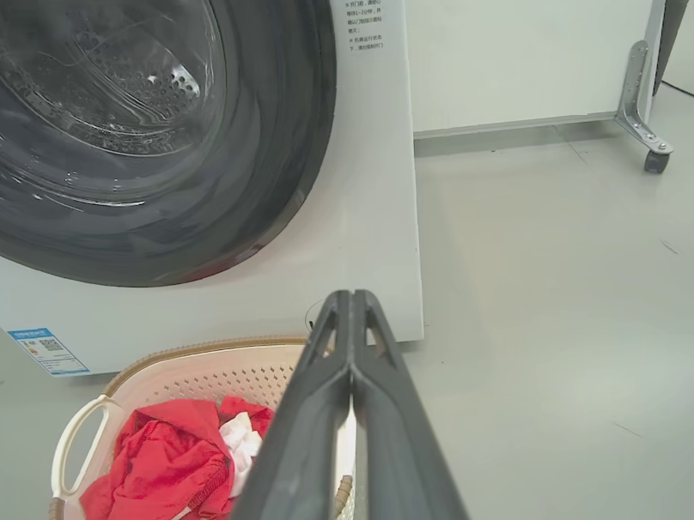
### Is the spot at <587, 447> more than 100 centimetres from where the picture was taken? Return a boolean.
False

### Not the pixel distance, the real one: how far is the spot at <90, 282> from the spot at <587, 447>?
62.6 centimetres

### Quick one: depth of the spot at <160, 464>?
42.3 centimetres

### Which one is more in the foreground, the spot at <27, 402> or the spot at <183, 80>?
The spot at <183, 80>

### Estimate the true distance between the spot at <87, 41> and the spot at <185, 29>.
10.8 centimetres

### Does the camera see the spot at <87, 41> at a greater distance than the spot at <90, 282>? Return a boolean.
False

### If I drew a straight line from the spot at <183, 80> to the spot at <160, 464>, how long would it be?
38.8 centimetres

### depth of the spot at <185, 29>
40.9 centimetres

